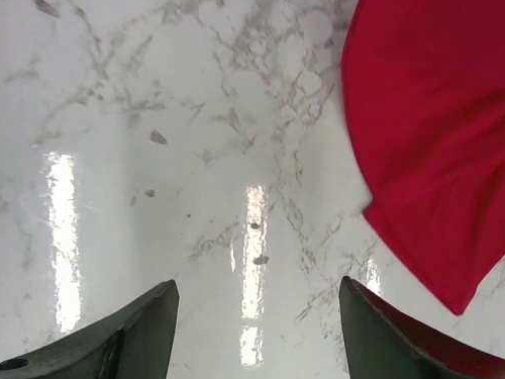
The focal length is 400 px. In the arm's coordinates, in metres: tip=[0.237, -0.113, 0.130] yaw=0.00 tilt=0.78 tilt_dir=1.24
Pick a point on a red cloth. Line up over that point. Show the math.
Red cloth: pixel (461, 87)
Going straight down, the gripper lands at: (203, 244)
Offset right in the picture ≈ 0.187 m
Offset up in the picture ≈ 0.107 m
Picture right, in the arm's axes = (cos(yaw), sin(yaw)) = (cos(0.00), sin(0.00)) = (1.000, 0.000)
Picture up, in the arm's axes = (-sin(yaw), cos(yaw)) = (0.000, 1.000)
Move = offset right * picture right + offset up * picture up = 0.187 * (1.000, 0.000) + 0.107 * (0.000, 1.000) = (0.187, 0.107) m
Target = tip + move = (0.237, -0.113) + (0.187, 0.107) = (0.424, -0.006) m
Distance to move = sqrt(0.187^2 + 0.107^2) = 0.215 m
Lined up already (within 0.02 m)? 0.215 >= 0.02, so no
